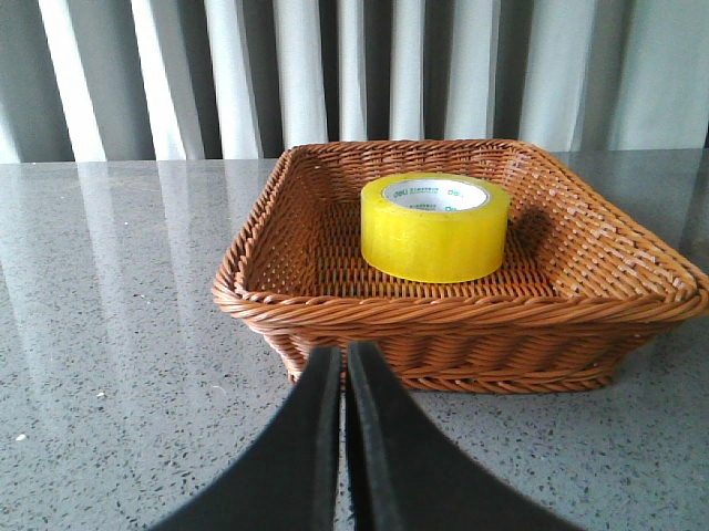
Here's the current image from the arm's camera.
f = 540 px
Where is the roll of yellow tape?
Inside the brown basket
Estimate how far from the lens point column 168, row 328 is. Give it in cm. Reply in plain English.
Maybe 36.2 centimeters.
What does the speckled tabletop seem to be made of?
Polished stone, such as granite
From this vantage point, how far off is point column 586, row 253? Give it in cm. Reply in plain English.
About 35.9 centimeters.
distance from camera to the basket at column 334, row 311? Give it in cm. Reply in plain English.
I'd say 24.8 centimeters.
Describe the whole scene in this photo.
A brown woven basket holding a roll of yellow tape sits on a shiny, speckled grey surface. Behind it is a backdrop of light and dark vertical stripes. Dark gripper fingers reach in from the bottom edge of the photo.
